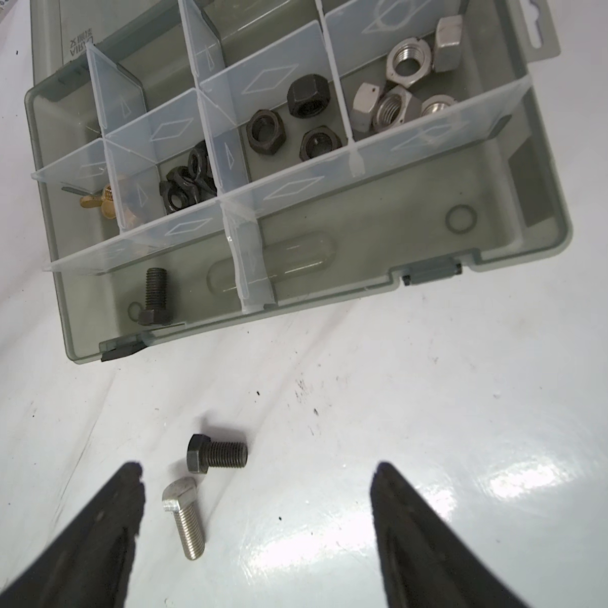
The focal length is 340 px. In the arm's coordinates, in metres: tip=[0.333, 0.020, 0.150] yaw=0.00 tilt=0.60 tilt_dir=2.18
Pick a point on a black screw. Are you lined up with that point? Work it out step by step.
Black screw: pixel (155, 295)
Where the gripper would land, going straight down: (335, 378)
Gap right in the image ≈ -0.128 m
Gap up in the image ≈ 0.051 m
Image right, in the arm's axes = (cos(yaw), sin(yaw)) = (cos(0.00), sin(0.00)) = (1.000, 0.000)
Image up, in the arm's axes = (-sin(yaw), cos(yaw)) = (0.000, 1.000)
Move = gap right × image right + gap up × image up = -0.128 × (1.000, 0.000) + 0.051 × (0.000, 1.000) = (-0.128, 0.051) m
New position = tip + move = (0.333, 0.020) + (-0.128, 0.051) = (0.205, 0.071) m
Length of the move = √((-0.128)² + 0.051²) = 0.138 m
Lined up (within 0.02 m)? 0.138 ≥ 0.02, so no
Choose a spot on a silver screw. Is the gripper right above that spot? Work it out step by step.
Silver screw: pixel (185, 518)
Where the gripper would land, going straight down: (335, 378)
Gap right in the image ≈ -0.107 m
Gap up in the image ≈ -0.103 m
Image right, in the arm's axes = (cos(yaw), sin(yaw)) = (cos(0.00), sin(0.00)) = (1.000, 0.000)
Image up, in the arm's axes = (-sin(yaw), cos(yaw)) = (0.000, 1.000)
Move = gap right × image right + gap up × image up = -0.107 × (1.000, 0.000) + (-0.103) × (0.000, 1.000) = (-0.107, -0.103) m
New position = tip + move = (0.333, 0.020) + (-0.107, -0.103) = (0.226, -0.083) m
Length of the move = √((-0.107)² + (-0.103)²) = 0.149 m
Lined up (within 0.02 m)? 0.149 ≥ 0.02, so no
